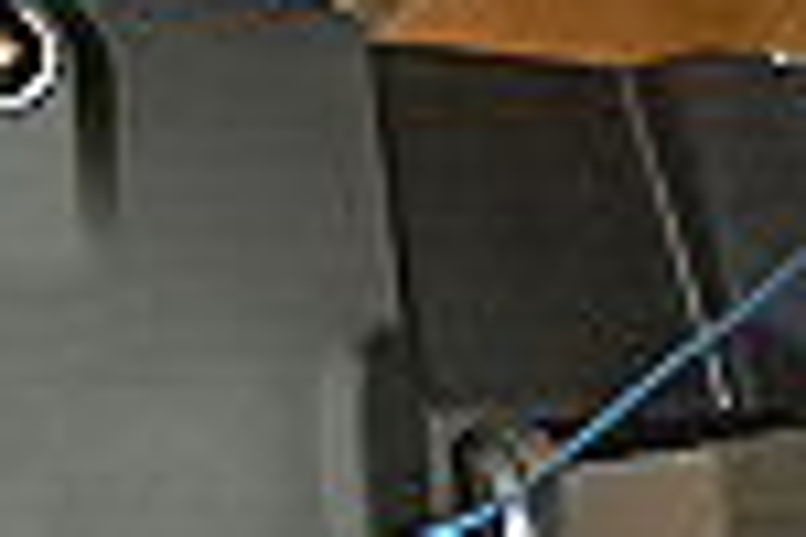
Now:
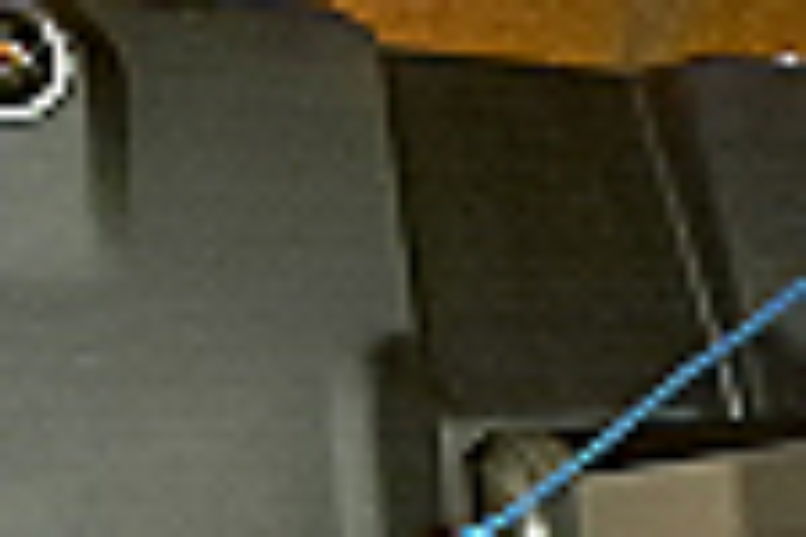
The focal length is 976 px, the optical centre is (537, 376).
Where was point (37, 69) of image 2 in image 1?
[27, 59]
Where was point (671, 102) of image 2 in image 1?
[662, 99]
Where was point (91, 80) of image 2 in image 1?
[80, 70]
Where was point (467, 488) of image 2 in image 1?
[454, 478]
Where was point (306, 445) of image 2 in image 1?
[294, 437]
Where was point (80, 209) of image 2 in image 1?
[67, 199]
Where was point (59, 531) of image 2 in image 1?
[45, 523]
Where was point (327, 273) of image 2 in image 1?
[316, 265]
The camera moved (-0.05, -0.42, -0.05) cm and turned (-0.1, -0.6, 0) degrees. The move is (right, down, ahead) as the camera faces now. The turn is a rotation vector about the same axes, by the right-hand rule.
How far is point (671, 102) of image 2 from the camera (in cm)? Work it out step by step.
Match in image 1: (662, 99)
Lens distortion: small
Corrected for the turn = (662, 99) rotated by (0.1, 0.6, 0) degrees = (672, 97)
Disparity in y = 97 - 102 = -5 px, too small to triangulate
Depth by eye ≈ 58.4 cm
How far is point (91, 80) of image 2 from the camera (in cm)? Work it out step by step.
Match in image 1: (80, 70)
Lens distortion: small
Corrected for the turn = (80, 70) rotated by (0.1, 0.6, 0) degrees = (92, 70)
Disparity in y = 70 - 80 = -10 px
Pixels from centre = 70 - 376 = -306 px
Depth = (focal length × move down - pixels from centre × move ahead) / disparity = (976 × (-0.42) - (-306) × (-0.05)) / (-10) = (-409.92 - 15.3) / (-10) = -425.22 / (-10) = 42.5 cm
